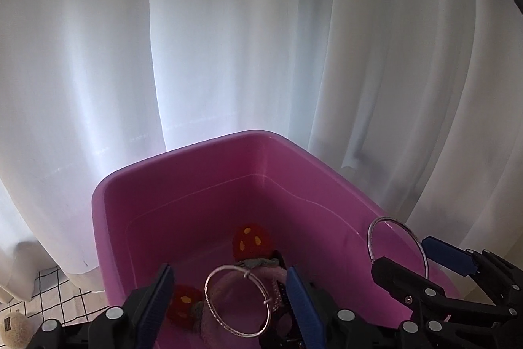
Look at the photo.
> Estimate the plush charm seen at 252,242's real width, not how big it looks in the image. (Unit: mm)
54 millimeters
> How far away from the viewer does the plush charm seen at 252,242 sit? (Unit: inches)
12.1 inches
